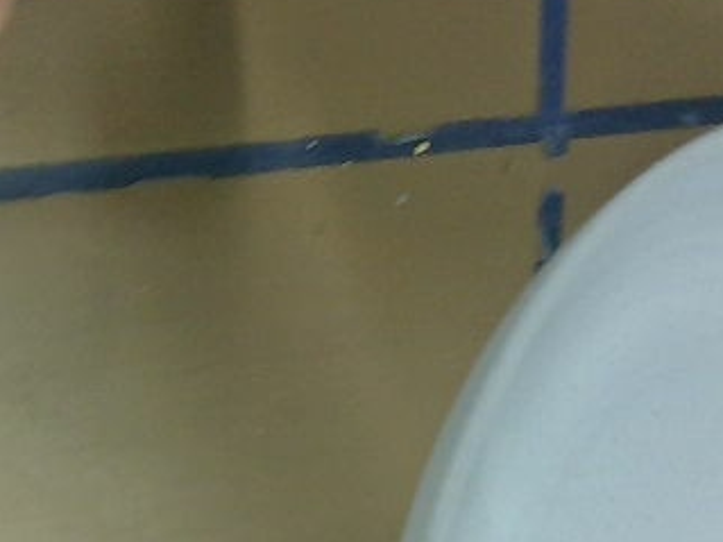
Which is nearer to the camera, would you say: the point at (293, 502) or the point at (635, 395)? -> The point at (635, 395)
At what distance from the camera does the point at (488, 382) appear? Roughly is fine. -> 17 cm
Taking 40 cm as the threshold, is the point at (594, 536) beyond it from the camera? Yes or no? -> No
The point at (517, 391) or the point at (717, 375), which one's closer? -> The point at (517, 391)
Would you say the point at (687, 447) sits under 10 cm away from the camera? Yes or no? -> No
